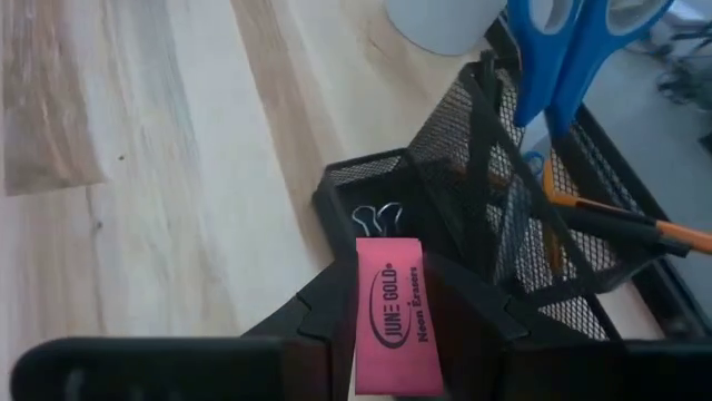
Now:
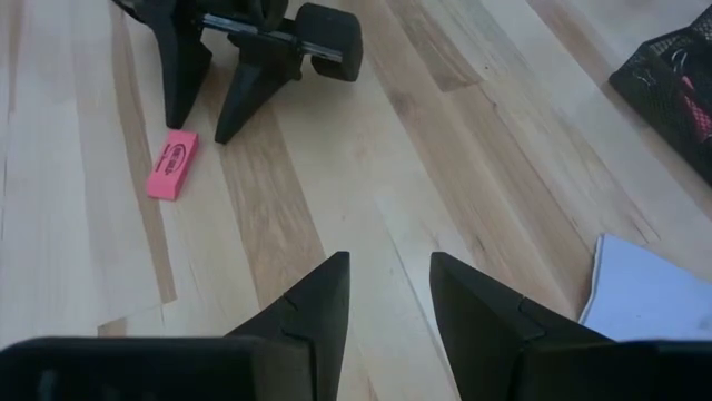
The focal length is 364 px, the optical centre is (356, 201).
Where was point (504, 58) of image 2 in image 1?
[163, 145]
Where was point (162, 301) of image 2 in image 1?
out of view
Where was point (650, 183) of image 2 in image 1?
hidden
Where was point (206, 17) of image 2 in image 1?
out of view
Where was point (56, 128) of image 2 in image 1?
out of view
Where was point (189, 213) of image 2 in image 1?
out of view
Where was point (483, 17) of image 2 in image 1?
[165, 74]
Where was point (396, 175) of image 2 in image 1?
out of view
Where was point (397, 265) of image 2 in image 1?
out of view
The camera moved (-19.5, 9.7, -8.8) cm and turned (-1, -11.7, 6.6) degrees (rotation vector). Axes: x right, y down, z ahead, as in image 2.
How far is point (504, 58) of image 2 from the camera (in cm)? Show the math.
Same point in image 1: (163, 145)
Lens distortion: small
Without the rotation = (163, 145) rotated by (1, 11.7, -6.6) degrees = (245, 160)
Parallax in x = 245 - 504 = -259 px
Pixels from centre = 245 - 356 = -111 px
Depth = (focal length × move right - pixels from centre × move ahead) / parallax = (364 × (-19.5) - (-111) × (-8.8)) / (-259) = (-7098 - 976.8) / (-259) = -8074.8 / (-259) = 31.2 cm
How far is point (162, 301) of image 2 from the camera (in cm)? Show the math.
Same point in image 1: out of view, so can't triangulate
Estimated depth ≈ 21.0 cm
